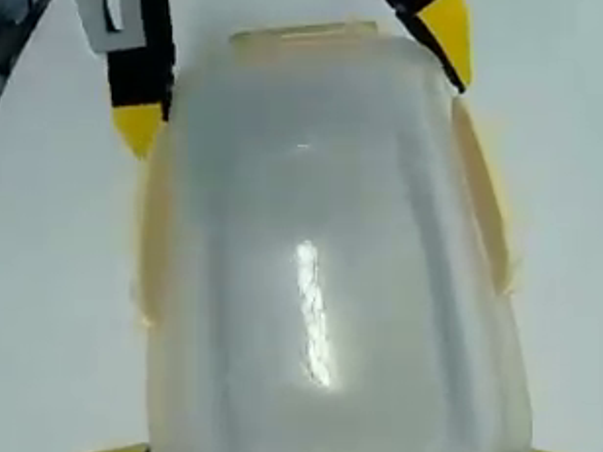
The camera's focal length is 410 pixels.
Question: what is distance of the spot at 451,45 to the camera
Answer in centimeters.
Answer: 14.9 cm.

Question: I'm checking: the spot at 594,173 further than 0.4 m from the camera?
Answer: Nope.

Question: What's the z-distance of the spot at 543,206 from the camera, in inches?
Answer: 7.8 in.

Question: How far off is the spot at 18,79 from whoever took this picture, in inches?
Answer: 11.4 in.

